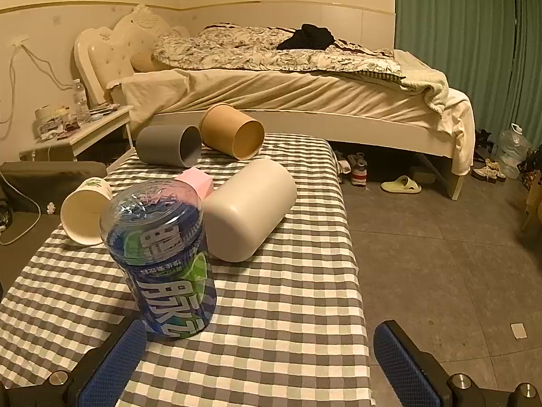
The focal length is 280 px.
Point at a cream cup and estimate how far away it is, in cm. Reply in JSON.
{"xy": [250, 216], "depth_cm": 24.5}
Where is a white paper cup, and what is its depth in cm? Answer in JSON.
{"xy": [85, 212], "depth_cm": 28.3}
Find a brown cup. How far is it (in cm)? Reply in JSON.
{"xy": [232, 131], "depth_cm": 41.6}
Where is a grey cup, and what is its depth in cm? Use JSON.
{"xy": [171, 145], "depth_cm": 40.6}
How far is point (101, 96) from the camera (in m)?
1.225
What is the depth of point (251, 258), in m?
0.281
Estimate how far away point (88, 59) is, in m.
1.050
